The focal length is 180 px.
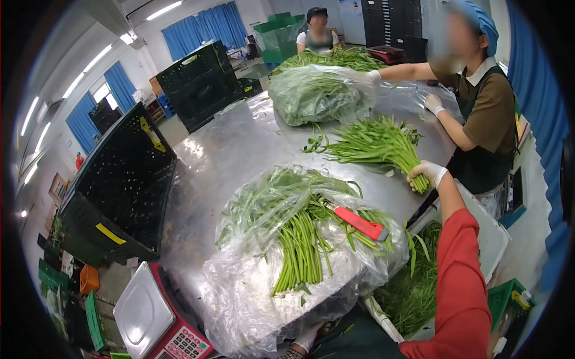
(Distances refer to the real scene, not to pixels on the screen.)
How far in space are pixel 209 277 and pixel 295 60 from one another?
1.017 m

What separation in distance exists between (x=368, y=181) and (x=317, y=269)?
278 mm

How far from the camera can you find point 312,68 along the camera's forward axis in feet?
2.219

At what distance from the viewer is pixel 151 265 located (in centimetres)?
37.6

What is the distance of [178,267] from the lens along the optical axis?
45.1 centimetres

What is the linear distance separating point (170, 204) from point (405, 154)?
858 mm

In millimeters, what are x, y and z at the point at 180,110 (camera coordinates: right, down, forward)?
(-948, -583, 1230)

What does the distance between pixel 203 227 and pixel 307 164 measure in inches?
15.43

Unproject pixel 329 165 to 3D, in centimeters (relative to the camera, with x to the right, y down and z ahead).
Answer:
(11.0, -4.9, 56.7)

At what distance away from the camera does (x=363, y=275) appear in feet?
1.158

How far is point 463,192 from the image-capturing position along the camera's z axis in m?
0.546

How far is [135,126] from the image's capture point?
650 millimetres

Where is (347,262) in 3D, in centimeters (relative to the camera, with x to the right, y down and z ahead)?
(11.9, 18.2, 36.9)

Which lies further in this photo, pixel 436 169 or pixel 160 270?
pixel 160 270

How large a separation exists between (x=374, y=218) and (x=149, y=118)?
1.018 metres

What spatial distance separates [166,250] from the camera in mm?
495

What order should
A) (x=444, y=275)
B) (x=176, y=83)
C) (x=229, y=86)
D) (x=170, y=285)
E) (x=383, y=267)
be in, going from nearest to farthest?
1. (x=444, y=275)
2. (x=383, y=267)
3. (x=170, y=285)
4. (x=176, y=83)
5. (x=229, y=86)

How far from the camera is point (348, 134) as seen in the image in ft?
1.980

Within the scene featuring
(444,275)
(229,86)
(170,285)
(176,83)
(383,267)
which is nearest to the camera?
(444,275)

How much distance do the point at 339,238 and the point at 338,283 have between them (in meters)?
0.107

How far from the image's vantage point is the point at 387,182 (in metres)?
0.472

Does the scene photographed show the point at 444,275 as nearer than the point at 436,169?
Yes

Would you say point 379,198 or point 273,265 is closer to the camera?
point 273,265
